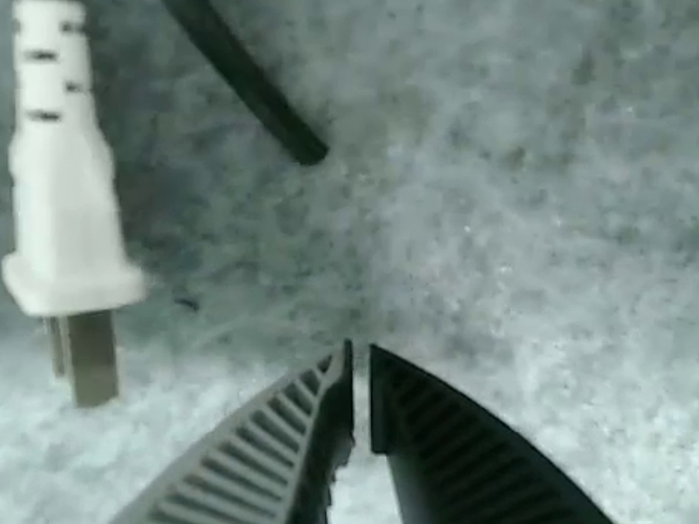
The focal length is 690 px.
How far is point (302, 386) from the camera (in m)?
0.109
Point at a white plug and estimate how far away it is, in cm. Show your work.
Pixel: (69, 268)
Opposite edges: (14, 12), (90, 350)
Apparent size = sqrt((90 - 14)^2 + (350 - 12)^2) = 346 px
Actual size ≈ 4.6 cm
Distance = focal length * actual size / apparent size = 690 * 4.6 / 346 = 9.2 cm
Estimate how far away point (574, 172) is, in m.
0.118
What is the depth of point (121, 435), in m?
0.121
